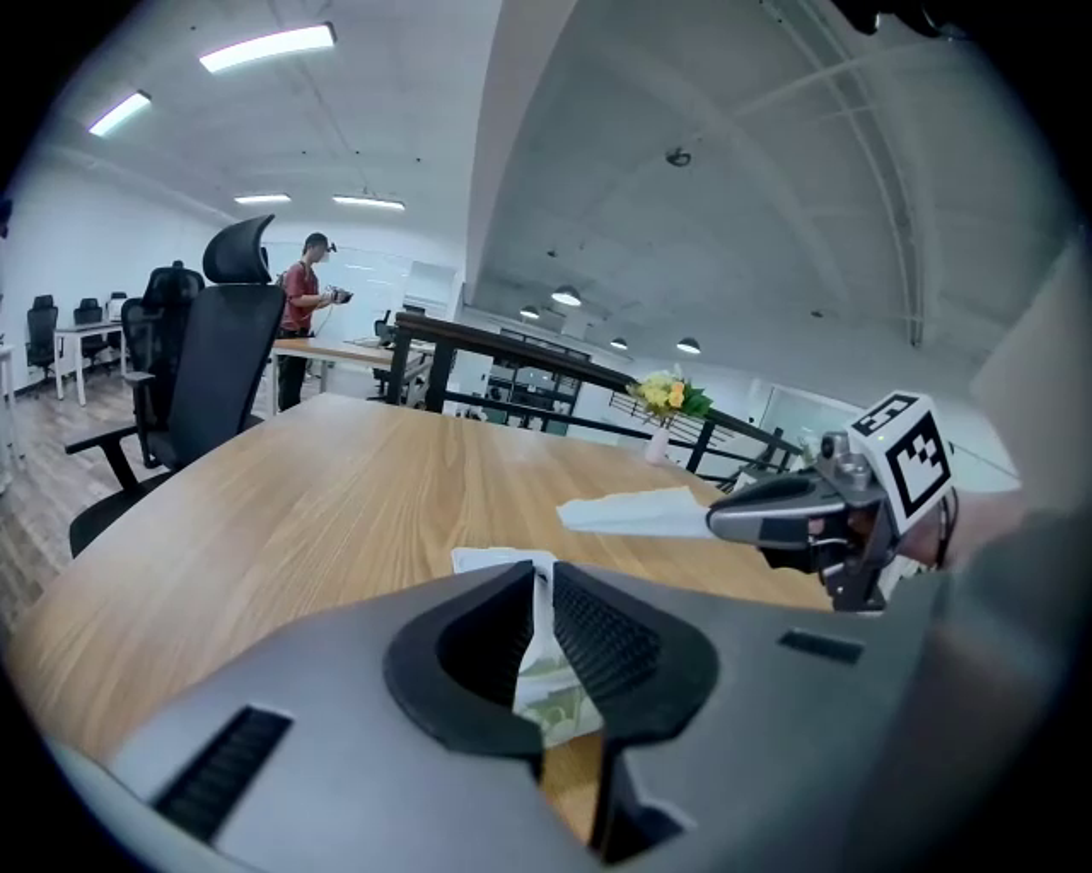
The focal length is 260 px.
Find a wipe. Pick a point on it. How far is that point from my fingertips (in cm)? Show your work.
Where the fingertips would meet: at (562, 553), depth ≈ 11.0 cm
Wipe: at (635, 510), depth ≈ 19.7 cm
Ahead = object depth - fingertip depth = 19.7 - 11.0 = 8.7 cm
Right of the fingertips ≈ 6.5 cm
Down from the fingertips ≈ 0.7 cm
Distance = √(ahead² + right² + down²) = √(8.7² + 6.5² + 0.7²) = 10.9 cm
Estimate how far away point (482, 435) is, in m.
0.626
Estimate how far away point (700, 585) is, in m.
0.290
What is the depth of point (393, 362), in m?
0.781
